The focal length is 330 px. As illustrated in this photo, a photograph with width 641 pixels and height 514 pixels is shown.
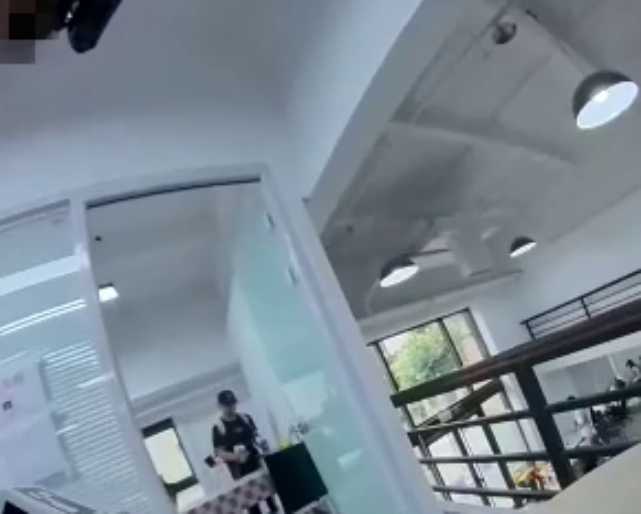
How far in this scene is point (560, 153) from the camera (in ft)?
16.580

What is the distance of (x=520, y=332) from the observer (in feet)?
21.137

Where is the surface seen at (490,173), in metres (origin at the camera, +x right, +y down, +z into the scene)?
(2.602, -1.460, 4.986)

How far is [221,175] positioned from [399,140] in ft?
8.523

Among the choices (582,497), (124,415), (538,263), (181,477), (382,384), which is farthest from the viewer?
(538,263)

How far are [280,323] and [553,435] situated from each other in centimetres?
157.1

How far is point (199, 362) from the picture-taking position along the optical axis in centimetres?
369.6

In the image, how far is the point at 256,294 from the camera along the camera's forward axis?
2.275 metres

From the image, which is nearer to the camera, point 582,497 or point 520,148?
point 582,497

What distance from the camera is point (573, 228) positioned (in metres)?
5.548

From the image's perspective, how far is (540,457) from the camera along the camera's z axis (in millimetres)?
873

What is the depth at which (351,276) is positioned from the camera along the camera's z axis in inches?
202.30

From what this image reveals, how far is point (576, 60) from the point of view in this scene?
3.247 m

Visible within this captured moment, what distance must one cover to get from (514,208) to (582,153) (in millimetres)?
1715

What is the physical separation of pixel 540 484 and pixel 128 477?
6.351 m

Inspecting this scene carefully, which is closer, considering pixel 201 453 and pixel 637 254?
pixel 201 453

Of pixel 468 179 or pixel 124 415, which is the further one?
pixel 468 179

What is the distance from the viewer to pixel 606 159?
187.32 inches

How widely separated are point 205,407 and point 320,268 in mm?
2945

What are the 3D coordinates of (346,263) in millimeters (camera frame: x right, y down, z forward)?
(396, 93, 5215)

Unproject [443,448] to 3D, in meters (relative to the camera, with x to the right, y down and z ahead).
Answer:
(2.061, 3.295, 4.843)

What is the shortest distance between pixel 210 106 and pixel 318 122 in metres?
0.710

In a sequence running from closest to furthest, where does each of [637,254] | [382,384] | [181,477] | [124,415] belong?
[124,415] → [382,384] → [181,477] → [637,254]
